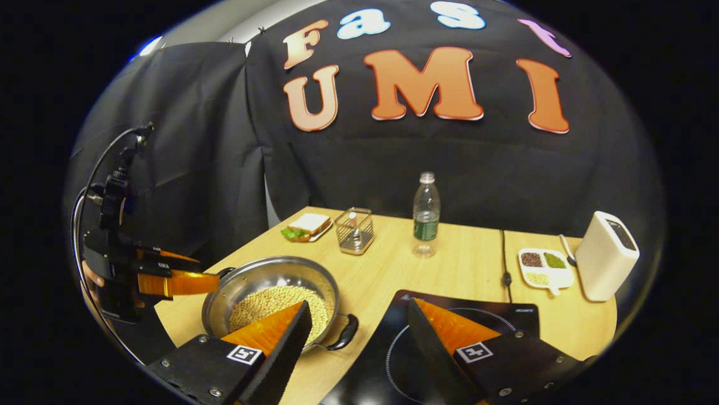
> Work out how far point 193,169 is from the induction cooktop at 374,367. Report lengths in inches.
Approximately 38.5 inches.
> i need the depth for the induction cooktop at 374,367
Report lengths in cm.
Approximately 22.0 centimetres.
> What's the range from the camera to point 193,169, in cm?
Approximately 64.9 centimetres.
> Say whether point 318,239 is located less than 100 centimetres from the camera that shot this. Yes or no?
Yes.
